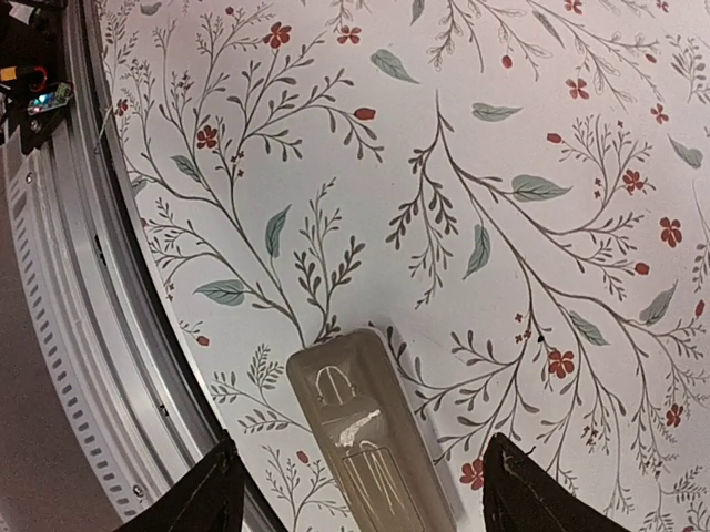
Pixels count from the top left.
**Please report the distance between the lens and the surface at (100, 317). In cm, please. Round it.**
Estimated at 22 cm.

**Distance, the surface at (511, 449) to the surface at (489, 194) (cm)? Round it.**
Around 13 cm, point to point.

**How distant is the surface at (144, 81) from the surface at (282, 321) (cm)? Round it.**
approx 20 cm

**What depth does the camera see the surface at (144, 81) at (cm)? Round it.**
Roughly 22 cm.

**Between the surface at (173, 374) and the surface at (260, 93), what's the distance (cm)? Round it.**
Close to 18 cm.

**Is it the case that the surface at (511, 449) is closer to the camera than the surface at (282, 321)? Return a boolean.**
true

